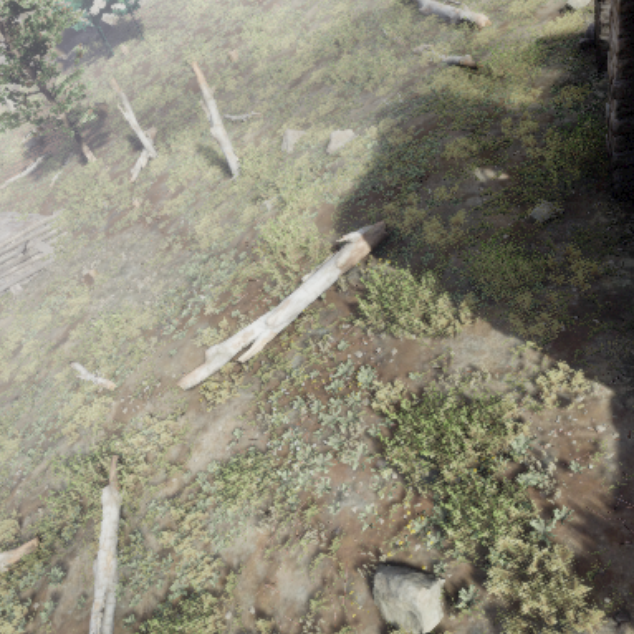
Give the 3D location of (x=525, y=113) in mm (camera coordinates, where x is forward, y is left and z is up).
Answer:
(12762, -5050, 4898)

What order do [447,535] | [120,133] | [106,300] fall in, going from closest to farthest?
1. [447,535]
2. [106,300]
3. [120,133]

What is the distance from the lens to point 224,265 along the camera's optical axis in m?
13.6

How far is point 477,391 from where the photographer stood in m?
8.75

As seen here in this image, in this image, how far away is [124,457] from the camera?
10.6 meters

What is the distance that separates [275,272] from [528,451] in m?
6.73

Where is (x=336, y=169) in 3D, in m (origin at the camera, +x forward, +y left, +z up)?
(14.47, -0.56, 3.99)

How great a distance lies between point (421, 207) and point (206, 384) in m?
6.19

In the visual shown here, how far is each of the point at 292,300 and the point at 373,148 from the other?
5.68m

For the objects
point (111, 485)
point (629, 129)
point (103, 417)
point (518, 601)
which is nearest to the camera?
point (518, 601)

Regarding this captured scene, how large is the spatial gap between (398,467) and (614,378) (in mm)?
3599

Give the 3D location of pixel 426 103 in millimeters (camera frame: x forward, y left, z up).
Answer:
(15043, -3112, 6025)

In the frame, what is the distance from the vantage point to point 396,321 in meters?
10.2

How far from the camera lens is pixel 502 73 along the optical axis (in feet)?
46.7

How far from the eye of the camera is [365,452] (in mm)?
8793

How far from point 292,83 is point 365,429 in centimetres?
1713

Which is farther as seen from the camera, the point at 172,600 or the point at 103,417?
the point at 103,417

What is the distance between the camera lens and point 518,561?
6831 millimetres

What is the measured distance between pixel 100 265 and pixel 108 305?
10.6 feet

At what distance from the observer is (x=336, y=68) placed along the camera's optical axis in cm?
1975

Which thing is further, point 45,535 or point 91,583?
point 45,535

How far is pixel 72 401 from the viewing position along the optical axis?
13.0 m

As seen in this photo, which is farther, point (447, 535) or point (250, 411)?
point (250, 411)
